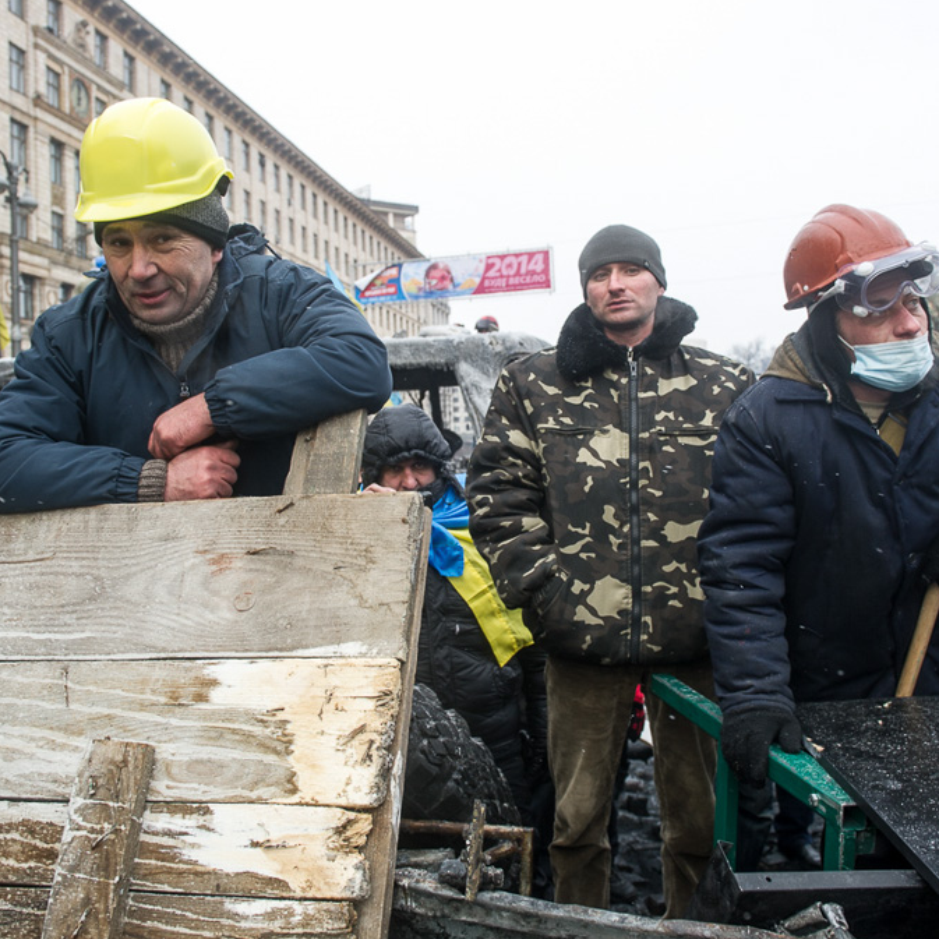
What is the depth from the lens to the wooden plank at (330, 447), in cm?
168.8
